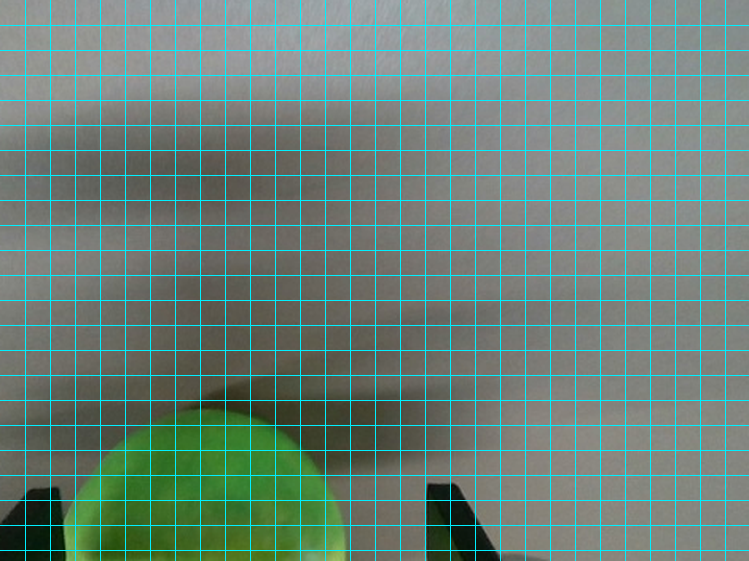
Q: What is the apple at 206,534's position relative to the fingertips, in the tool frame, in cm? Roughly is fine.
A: Left by 1cm, down by 1cm, back by 1cm
